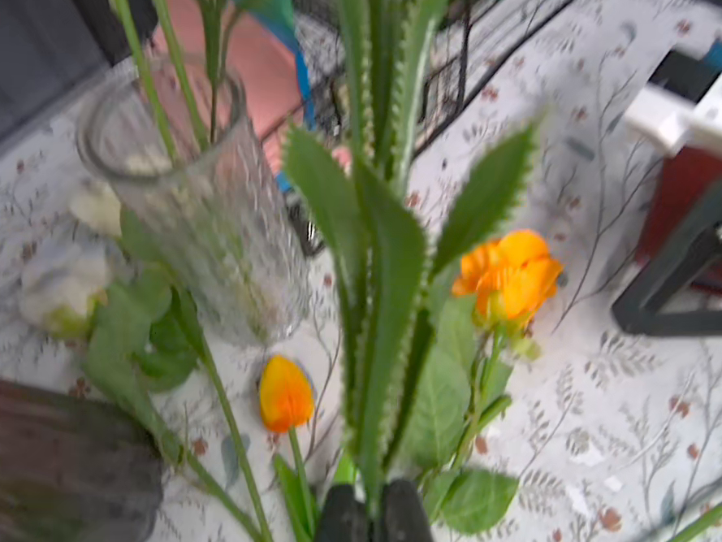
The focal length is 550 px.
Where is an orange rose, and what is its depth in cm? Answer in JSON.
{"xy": [507, 270], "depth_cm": 34.5}
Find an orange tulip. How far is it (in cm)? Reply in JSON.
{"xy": [286, 395], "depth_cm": 34.3}
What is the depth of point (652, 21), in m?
0.52
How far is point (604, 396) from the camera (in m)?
0.35
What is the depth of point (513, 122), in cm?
47.1
